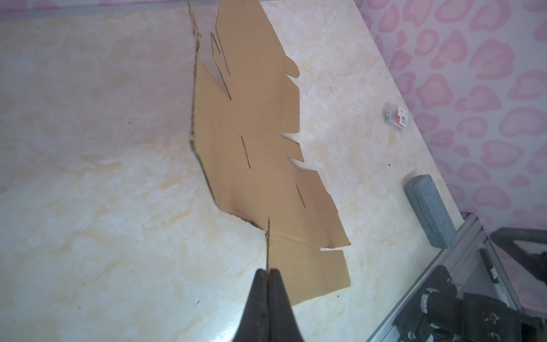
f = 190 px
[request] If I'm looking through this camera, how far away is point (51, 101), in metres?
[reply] 0.277
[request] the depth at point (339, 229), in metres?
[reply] 0.391
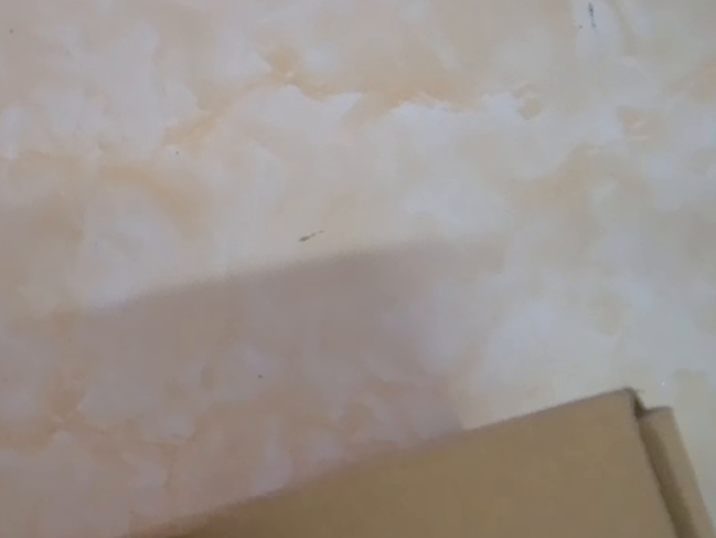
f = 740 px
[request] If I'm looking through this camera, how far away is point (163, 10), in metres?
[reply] 0.180
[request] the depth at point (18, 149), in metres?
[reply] 0.155
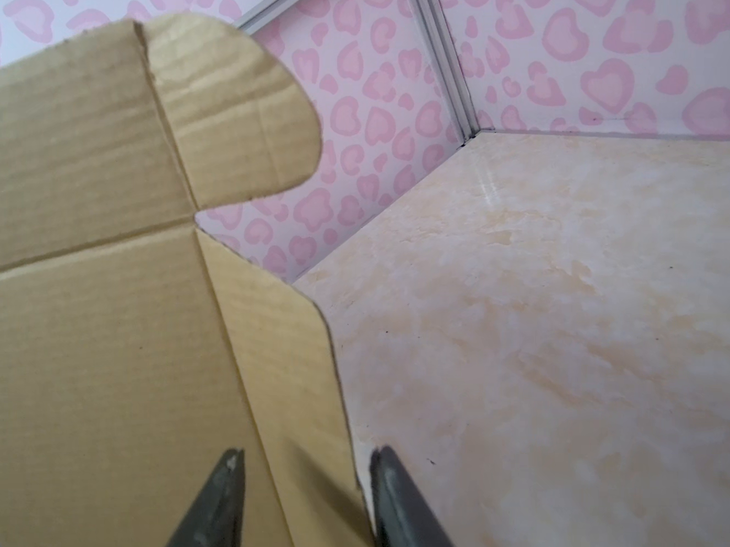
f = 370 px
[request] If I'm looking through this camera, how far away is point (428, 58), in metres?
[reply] 0.775
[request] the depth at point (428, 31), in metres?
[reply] 0.738
